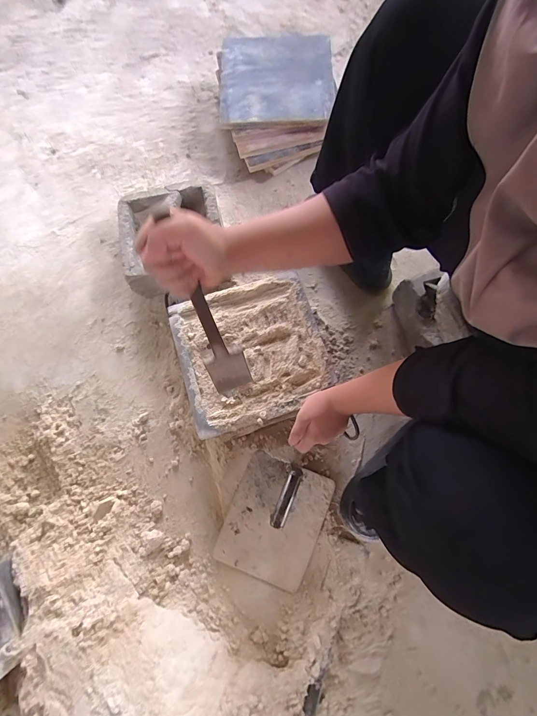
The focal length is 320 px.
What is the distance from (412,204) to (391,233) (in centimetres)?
3.4

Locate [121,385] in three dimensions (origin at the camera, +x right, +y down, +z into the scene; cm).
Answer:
(-29.9, 5.6, 65.8)

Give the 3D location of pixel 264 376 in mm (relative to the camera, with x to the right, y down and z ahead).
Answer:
(-6, 31, 534)

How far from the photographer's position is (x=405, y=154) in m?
0.302

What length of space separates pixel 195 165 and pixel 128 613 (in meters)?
0.912

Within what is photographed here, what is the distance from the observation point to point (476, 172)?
0.869ft

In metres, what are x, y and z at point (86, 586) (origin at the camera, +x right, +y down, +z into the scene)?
(-0.294, 0.368, 0.520)

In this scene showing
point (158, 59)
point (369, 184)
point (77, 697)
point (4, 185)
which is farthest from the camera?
point (158, 59)

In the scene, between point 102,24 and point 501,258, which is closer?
point 501,258

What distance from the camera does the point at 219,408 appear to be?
1.721 feet

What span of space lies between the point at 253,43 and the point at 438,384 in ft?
2.987

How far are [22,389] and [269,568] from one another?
597 mm

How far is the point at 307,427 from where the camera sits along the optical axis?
499 mm

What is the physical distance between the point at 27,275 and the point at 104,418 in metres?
0.359

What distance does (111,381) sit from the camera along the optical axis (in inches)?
25.99

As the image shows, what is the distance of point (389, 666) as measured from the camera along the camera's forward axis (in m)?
0.540

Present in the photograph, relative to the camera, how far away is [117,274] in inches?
28.13

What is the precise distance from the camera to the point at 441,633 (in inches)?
21.99

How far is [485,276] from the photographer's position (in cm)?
21.4

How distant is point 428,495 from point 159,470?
49.6 cm

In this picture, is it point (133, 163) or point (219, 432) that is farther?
point (133, 163)

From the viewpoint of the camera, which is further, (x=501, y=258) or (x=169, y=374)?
(x=169, y=374)

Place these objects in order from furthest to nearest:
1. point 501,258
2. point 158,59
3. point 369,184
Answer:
point 158,59, point 369,184, point 501,258
